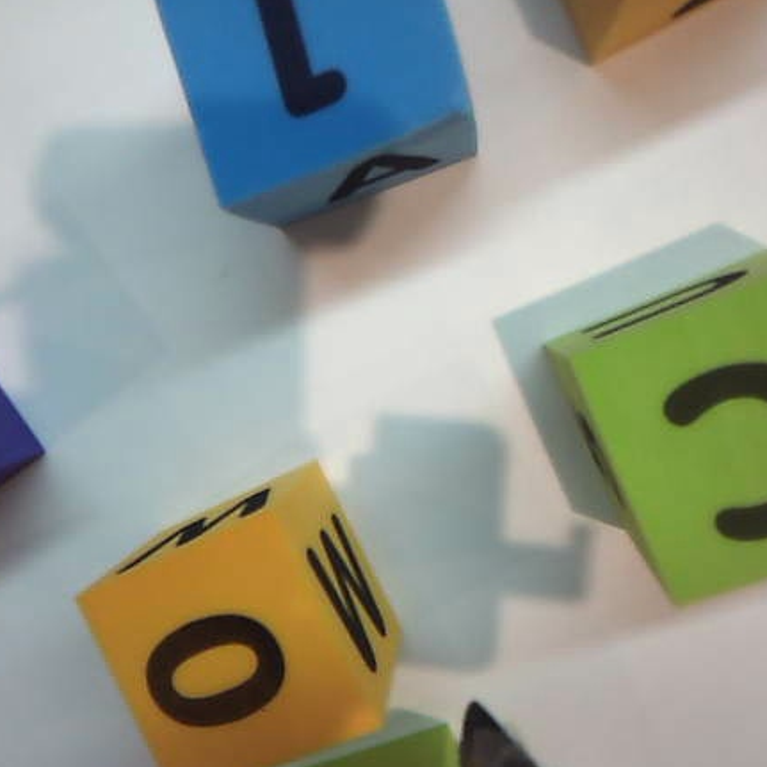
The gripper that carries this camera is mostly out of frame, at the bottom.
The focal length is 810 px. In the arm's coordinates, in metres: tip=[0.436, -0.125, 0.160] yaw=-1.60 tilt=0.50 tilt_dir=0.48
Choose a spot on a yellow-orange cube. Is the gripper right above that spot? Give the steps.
Yellow-orange cube: pixel (248, 632)
Spot straight below the gripper: (328, 563)
Offset right in the image ≈ -0.015 m
Offset up in the image ≈ -0.013 m
Image right, in the arm's axes = (cos(yaw), sin(yaw)) = (cos(-1.60), sin(-1.60)) = (-0.029, -1.000)
Image up, in the arm's axes = (-sin(yaw), cos(yaw)) = (1.000, -0.029)
Move = offset right × image right + offset up × image up = -0.015 × (-0.029, -1.000) + (-0.013) × (1.000, -0.029) = (-0.013, 0.015) m
Target = tip + move = (0.436, -0.125) + (-0.013, 0.015) = (0.423, -0.110) m
Length of the move = √((-0.013)² + 0.015²) = 0.01985 m
Lined up (within 0.02 m)? 0.01985 < 0.02, so yes
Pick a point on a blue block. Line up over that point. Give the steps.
Blue block: pixel (326, 84)
Spot straight below the gripper: (328, 563)
Offset right in the image ≈ 0.000 m
Offset up in the image ≈ 0.093 m
Image right, in the arm's axes = (cos(yaw), sin(yaw)) = (cos(-1.60), sin(-1.60)) = (-0.029, -1.000)
Image up, in the arm's axes = (-sin(yaw), cos(yaw)) = (1.000, -0.029)
Move = offset right × image right + offset up × image up = 0.000 × (-0.029, -1.000) + 0.093 × (1.000, -0.029) = (0.093, -0.003) m
Target = tip + move = (0.436, -0.125) + (0.093, -0.003) = (0.529, -0.128) m
Length of the move = √(0.093² + (-0.003)²) = 0.093 m
Lined up to begin with (within 0.02 m)? 0.093 ≥ 0.02, so no
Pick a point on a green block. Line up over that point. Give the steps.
Green block: pixel (698, 388)
Spot straight below the gripper: (328, 563)
Offset right in the image ≈ 0.066 m
Offset up in the image ≈ 0.039 m
Image right, in the arm's axes = (cos(yaw), sin(yaw)) = (cos(-1.60), sin(-1.60)) = (-0.029, -1.000)
Image up, in the arm's axes = (-sin(yaw), cos(yaw)) = (1.000, -0.029)
Move = offset right × image right + offset up × image up = 0.066 × (-0.029, -1.000) + 0.039 × (1.000, -0.029) = (0.037, -0.067) m
Target = tip + move = (0.436, -0.125) + (0.037, -0.067) = (0.473, -0.192) m
Length of the move = √(0.037² + (-0.067)²) = 0.077 m
Lined up to begin with (within 0.02 m)? 0.077 ≥ 0.02, so no
